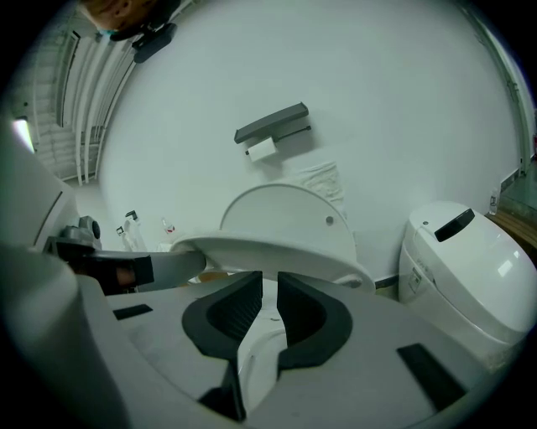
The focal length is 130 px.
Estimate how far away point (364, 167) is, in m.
0.434
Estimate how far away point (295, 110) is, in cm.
37.6
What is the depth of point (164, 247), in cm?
56.9
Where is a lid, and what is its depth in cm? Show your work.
Position in the image: (286, 212)
Opposite edges: (232, 201), (348, 229)
Size in the image = √((348 - 232)² + (229 - 201)²) = 119 px
True size ≈ 27.0 cm
Depth = focal length × true size / size in the image = 130 × 27.0 / 119 = 29.5 cm
